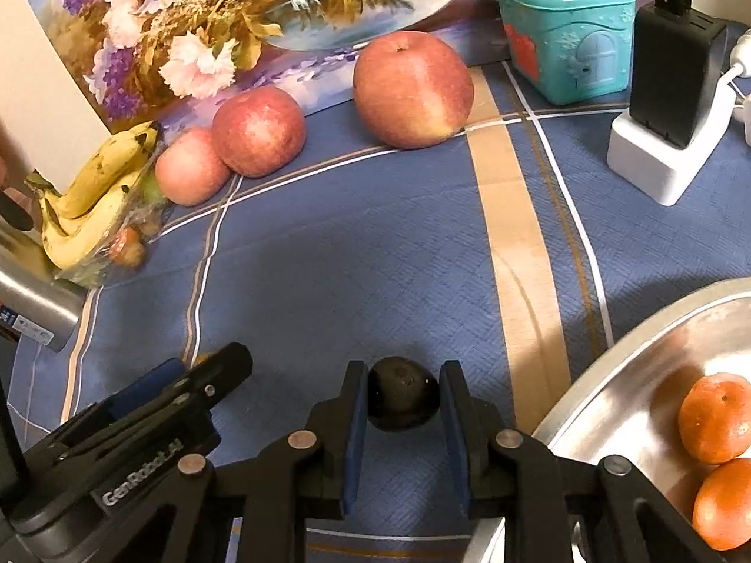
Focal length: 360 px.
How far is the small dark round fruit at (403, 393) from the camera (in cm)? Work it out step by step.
True span ≈ 2.5 cm
Opposite edges: (403, 357), (403, 430)
Span in pixels = 430 − 357 = 73 px
Depth = focal length × true span / span in pixels = 360 × 2.5 / 73 = 12.3 cm
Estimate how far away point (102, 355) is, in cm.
24.9
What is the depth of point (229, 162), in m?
0.251
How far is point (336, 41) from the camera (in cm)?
24.2
